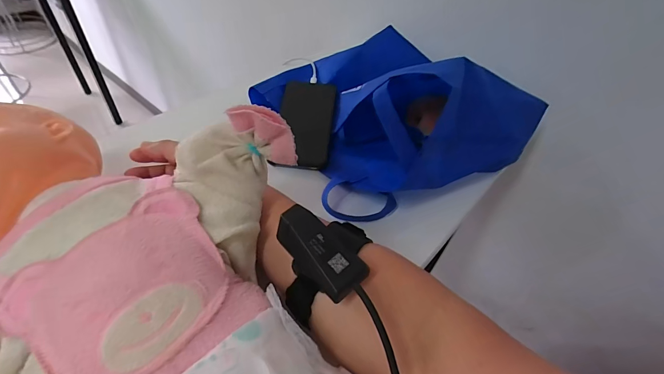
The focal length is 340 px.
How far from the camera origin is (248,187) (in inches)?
10.55

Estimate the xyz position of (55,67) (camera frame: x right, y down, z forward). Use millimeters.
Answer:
(-1545, -666, 1882)

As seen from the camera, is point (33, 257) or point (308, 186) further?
point (308, 186)

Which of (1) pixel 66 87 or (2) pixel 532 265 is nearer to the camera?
(2) pixel 532 265

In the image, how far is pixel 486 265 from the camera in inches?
31.47

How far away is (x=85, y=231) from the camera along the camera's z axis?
236 millimetres

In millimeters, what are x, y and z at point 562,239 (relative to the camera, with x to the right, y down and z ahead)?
(420, 96, 612)

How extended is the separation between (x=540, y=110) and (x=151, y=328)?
475mm

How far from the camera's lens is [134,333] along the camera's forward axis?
0.645 ft

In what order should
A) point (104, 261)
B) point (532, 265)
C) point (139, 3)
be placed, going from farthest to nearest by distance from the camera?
point (139, 3)
point (532, 265)
point (104, 261)

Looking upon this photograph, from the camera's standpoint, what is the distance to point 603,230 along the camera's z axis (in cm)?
52.2

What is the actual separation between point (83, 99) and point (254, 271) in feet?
6.618

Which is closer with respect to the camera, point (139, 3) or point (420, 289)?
point (420, 289)

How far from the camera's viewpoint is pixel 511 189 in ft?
2.109

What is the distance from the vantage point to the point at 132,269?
0.711 ft

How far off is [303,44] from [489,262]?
2.448 ft

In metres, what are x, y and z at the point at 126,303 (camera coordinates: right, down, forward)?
(-0.125, 0.071, 0.205)

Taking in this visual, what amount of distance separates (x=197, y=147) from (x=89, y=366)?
0.507 ft

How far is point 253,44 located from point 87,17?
112.0 cm

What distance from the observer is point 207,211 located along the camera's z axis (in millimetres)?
264

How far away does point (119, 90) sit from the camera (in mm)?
1794

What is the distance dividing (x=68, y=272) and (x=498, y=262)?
792 millimetres

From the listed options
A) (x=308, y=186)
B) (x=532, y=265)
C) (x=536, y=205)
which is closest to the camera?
(x=308, y=186)
